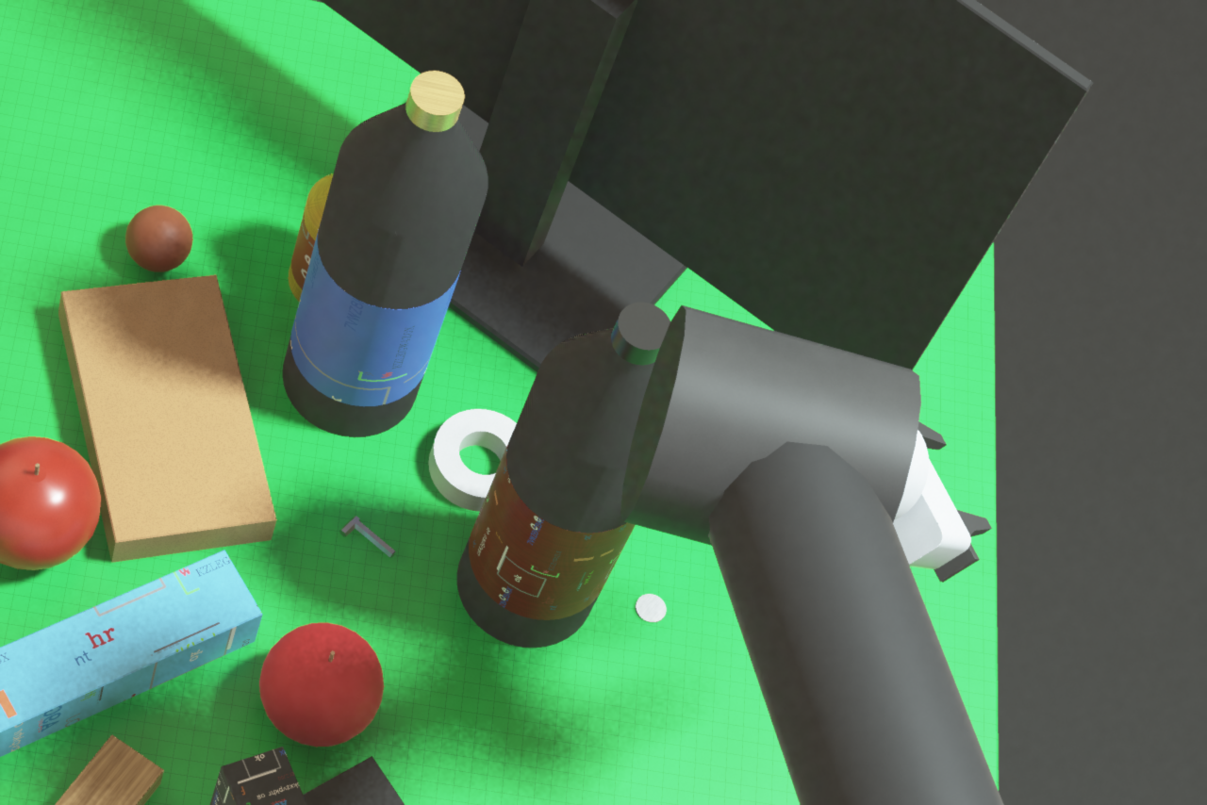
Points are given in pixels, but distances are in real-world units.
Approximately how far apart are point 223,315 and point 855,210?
1.337 ft

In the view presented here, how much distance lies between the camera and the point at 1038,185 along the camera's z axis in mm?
3102

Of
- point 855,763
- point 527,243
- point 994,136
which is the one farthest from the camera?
point 527,243

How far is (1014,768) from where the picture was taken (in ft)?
8.961

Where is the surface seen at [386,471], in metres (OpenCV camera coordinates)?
(-0.137, 0.044, 1.804)

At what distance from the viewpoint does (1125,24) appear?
3.251m

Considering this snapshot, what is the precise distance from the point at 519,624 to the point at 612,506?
159 millimetres

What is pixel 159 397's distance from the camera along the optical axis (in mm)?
1761

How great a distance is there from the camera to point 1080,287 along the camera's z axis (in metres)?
3.044

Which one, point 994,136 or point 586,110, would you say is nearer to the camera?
point 994,136

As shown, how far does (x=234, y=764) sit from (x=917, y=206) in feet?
1.663

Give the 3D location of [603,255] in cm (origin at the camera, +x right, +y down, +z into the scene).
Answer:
(0.0, -9.8, 191.4)

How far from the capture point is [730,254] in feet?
5.904

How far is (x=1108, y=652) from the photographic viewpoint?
282.1cm

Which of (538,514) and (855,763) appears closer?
(855,763)

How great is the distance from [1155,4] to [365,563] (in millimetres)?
1788

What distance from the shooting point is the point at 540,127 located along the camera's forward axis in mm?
1781
